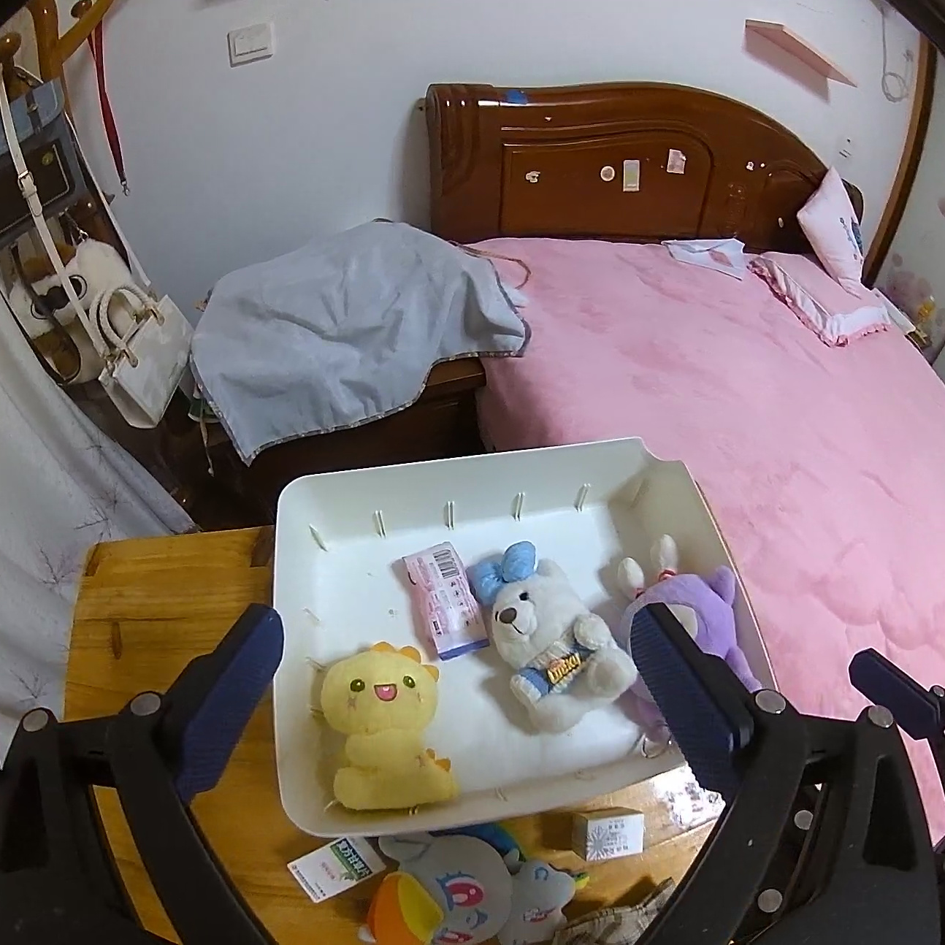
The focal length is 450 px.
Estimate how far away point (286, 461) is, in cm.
82.2
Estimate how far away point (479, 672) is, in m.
0.316
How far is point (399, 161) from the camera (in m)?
0.810
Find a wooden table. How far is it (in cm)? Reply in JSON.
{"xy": [158, 594], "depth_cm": 34.5}
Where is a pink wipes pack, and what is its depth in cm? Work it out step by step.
Location: (443, 605)
Opposite edges: (429, 548), (464, 654)
Size in pixels = sqrt((464 - 429)**2 + (654 - 548)**2) = 112 px
Real size ~ 8.7 cm
Depth = focal length * real size / size in pixels = 450 * 8.7 / 112 = 35.0 cm
